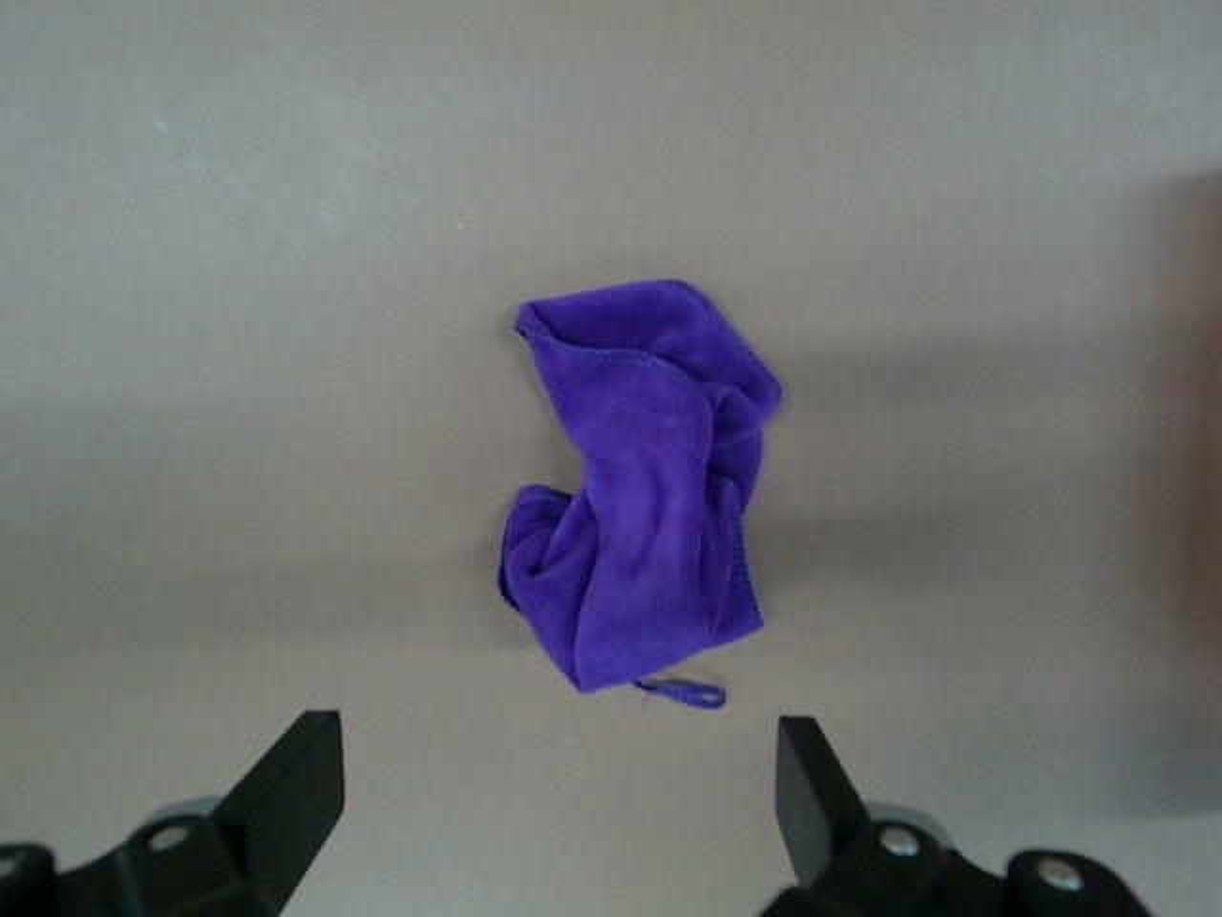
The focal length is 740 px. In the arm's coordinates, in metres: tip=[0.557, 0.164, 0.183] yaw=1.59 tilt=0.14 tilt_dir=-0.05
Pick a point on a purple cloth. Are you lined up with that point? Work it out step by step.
Purple cloth: pixel (625, 574)
Spot straight below the gripper: (590, 505)
Error right in the picture: about 0.015 m
Error up in the picture: about -0.019 m
Picture right, in the arm's axes = (cos(yaw), sin(yaw)) = (cos(1.59), sin(1.59)) = (-0.019, 1.000)
Picture up, in the arm's axes = (-sin(yaw), cos(yaw)) = (-1.000, -0.019)
Move = error right * picture right + error up * picture up = 0.015 * (-0.019, 1.000) + (-0.019) * (-1.000, -0.019) = (0.019, 0.015) m
Goal = tip + move = (0.557, 0.164) + (0.019, 0.015) = (0.576, 0.179) m
Distance to move = sqrt(0.019^2 + 0.015^2) = 0.024 m
Lined up (within 0.02 m)? 0.024 >= 0.02, so no
